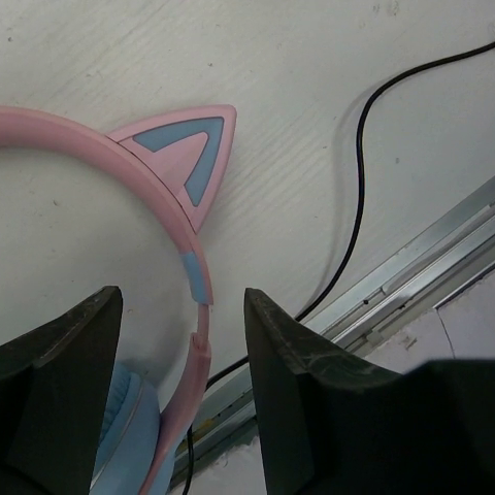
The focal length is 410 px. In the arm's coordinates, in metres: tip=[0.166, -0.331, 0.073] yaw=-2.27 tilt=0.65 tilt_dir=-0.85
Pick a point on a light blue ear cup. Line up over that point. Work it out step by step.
Light blue ear cup: at (126, 418)
Spot straight below the gripper: (173, 257)
Offset right in the picture ≈ -0.023 m
Offset up in the picture ≈ -0.056 m
Picture right, in the arm's axes = (cos(yaw), sin(yaw)) = (cos(-2.27), sin(-2.27)) = (-0.644, -0.765)
Picture up, in the arm's axes = (-sin(yaw), cos(yaw)) = (0.765, -0.644)
Move = offset right * picture right + offset up * picture up = -0.023 * (-0.644, -0.765) + (-0.056) * (0.765, -0.644) = (-0.028, 0.054) m
Target = tip + move = (0.166, -0.331) + (-0.028, 0.054) = (0.138, -0.277) m
Distance to move = sqrt((-0.028)^2 + 0.054^2) = 0.061 m
Already lined up (within 0.02 m)? 0.061 >= 0.02, so no
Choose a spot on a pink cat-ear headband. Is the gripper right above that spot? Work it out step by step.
Pink cat-ear headband: at (28, 128)
Spot straight below the gripper: (173, 257)
Offset right in the picture ≈ -0.057 m
Offset up in the picture ≈ 0.062 m
Picture right, in the arm's axes = (cos(yaw), sin(yaw)) = (cos(-2.27), sin(-2.27)) = (-0.644, -0.765)
Picture up, in the arm's axes = (-sin(yaw), cos(yaw)) = (0.765, -0.644)
Move = offset right * picture right + offset up * picture up = -0.057 * (-0.644, -0.765) + 0.062 * (0.765, -0.644) = (0.084, 0.004) m
Target = tip + move = (0.166, -0.331) + (0.084, 0.004) = (0.250, -0.327) m
Distance to move = sqrt(0.084^2 + 0.004^2) = 0.084 m
Lined up (within 0.02 m)? 0.084 >= 0.02, so no
